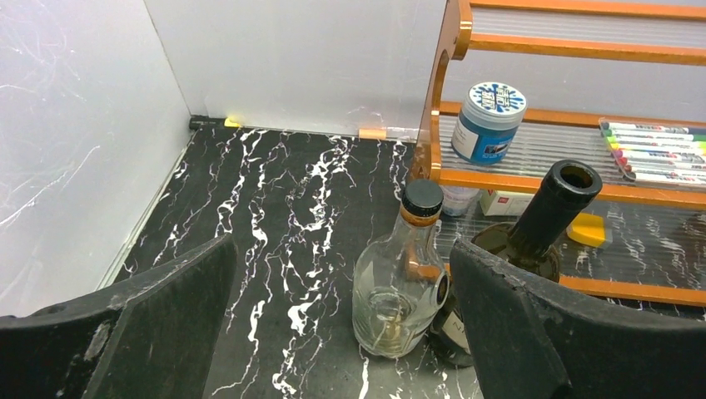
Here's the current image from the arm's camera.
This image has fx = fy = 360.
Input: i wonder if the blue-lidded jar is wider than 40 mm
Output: Yes.
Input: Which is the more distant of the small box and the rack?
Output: The small box.
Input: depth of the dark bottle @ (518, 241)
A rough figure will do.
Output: 260 mm.
